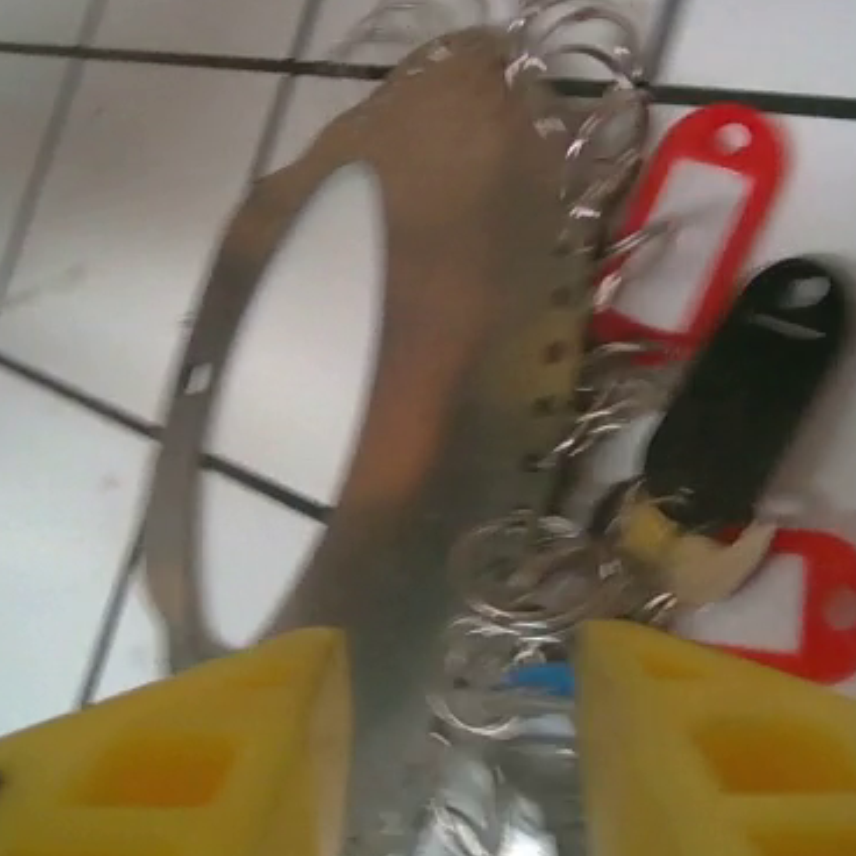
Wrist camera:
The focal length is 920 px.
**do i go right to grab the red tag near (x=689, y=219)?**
yes

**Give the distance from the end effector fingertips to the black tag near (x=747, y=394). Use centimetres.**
7.7 cm.

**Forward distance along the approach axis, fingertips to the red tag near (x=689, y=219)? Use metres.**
Around 0.091 m to go.

